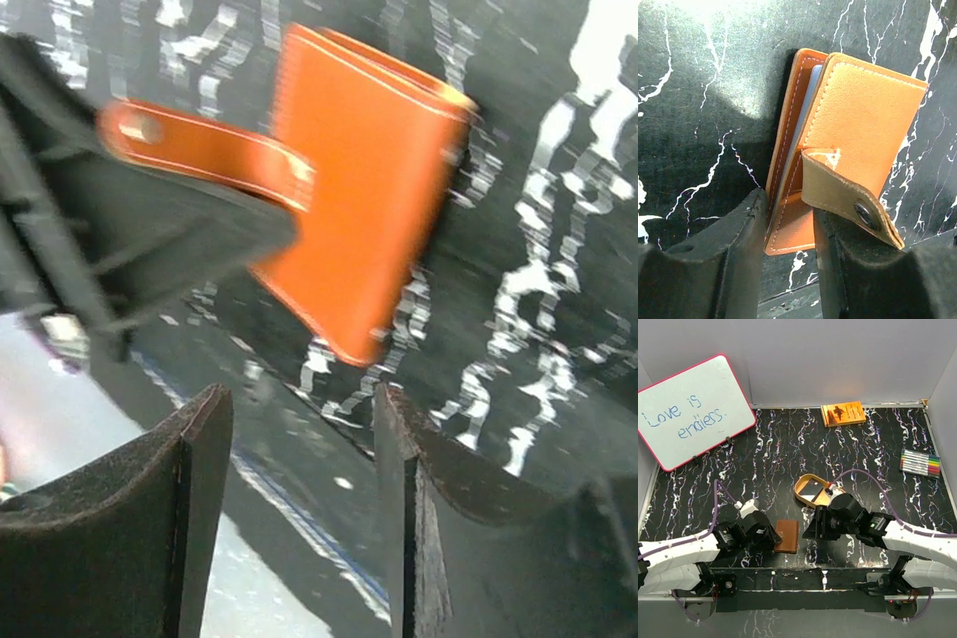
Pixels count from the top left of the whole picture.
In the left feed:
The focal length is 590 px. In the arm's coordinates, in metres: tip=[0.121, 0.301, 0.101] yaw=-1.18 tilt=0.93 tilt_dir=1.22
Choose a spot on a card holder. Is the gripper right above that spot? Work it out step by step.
Card holder: at (365, 189)
Going straight down, the gripper lands at: (478, 325)
Gap right in the picture ≈ -0.031 m
Gap up in the picture ≈ 0.047 m
Picture right, in the arm's axes = (cos(yaw), sin(yaw)) = (cos(-1.18), sin(-1.18)) = (0.381, -0.925)
Picture up, in the arm's axes = (-sin(yaw), cos(yaw)) = (0.925, 0.381)
Move = gap right * picture right + gap up * picture up = -0.031 * (0.381, -0.925) + 0.047 * (0.925, 0.381) = (0.032, 0.047) m
Goal = tip + move = (0.121, 0.301) + (0.032, 0.047) = (0.153, 0.348) m
Length of the move = sqrt(0.032^2 + 0.047^2) = 0.057 m
Lined up (within 0.02 m)? 0.057 >= 0.02, so no
